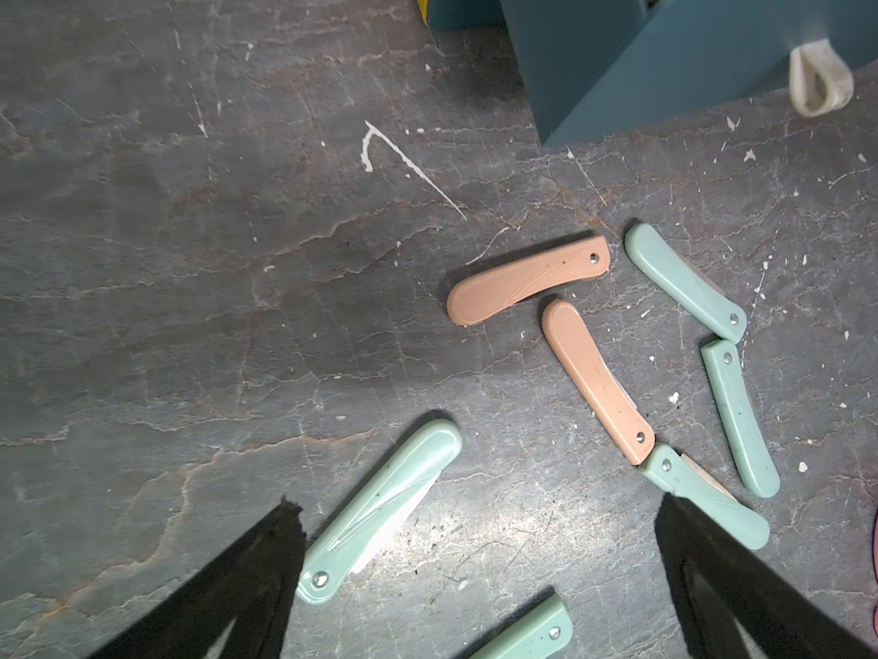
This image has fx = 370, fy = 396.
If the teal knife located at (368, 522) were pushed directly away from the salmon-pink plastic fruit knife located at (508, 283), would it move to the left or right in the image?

left

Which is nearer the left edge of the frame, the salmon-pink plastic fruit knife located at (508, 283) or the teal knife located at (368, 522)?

the teal knife

